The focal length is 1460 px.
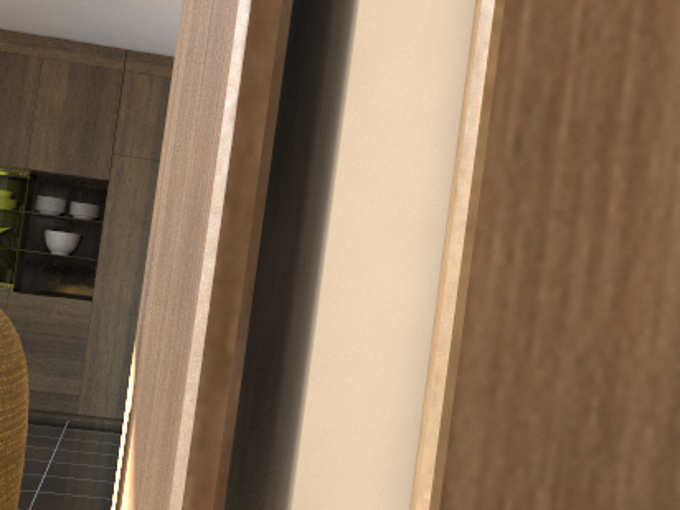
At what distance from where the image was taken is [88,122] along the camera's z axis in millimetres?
10653

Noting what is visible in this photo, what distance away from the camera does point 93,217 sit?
440 inches

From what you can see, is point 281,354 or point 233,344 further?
point 281,354

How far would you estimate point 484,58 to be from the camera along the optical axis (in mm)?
381

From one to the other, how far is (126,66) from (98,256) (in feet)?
5.23

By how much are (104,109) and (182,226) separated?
33.5 ft

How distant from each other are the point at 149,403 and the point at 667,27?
473 mm

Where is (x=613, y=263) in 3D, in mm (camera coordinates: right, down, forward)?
(73, 2, 385)

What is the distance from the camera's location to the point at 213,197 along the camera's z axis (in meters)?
0.39

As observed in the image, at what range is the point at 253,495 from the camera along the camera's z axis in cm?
50

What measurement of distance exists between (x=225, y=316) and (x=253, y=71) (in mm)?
64

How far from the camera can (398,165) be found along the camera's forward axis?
40cm

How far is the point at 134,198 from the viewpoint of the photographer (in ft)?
35.1

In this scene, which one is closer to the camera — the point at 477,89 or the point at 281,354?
the point at 477,89

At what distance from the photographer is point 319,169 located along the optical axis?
1.43ft

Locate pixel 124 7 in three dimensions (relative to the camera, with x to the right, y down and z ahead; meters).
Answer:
(-1.29, -1.50, 8.96)

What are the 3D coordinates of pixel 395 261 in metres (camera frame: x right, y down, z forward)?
(0.02, 0.00, 0.40)

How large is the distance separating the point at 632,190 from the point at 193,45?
1.98 ft

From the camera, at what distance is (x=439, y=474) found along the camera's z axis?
0.38 meters

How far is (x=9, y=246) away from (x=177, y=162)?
33.7 ft

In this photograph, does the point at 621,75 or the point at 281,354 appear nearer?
the point at 621,75
